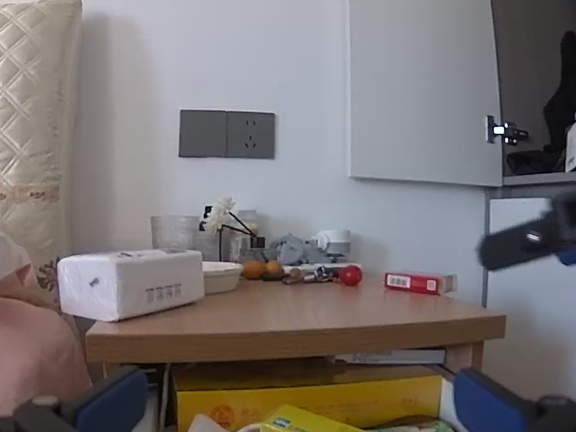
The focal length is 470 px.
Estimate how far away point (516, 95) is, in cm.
95.6
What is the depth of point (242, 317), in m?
0.452
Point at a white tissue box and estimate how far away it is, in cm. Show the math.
Pixel: (118, 284)
Edge pixels: (128, 251), (133, 316)
Size in the image = √((133 − 128)² + (316 − 251)²) = 65 px
Physical size ≈ 6.1 cm
Distance = focal length × physical size / size in the image = 470 × 6.1 / 65 = 44.1 cm
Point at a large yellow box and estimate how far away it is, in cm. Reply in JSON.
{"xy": [236, 396], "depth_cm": 40.8}
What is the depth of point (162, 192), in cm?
80.5
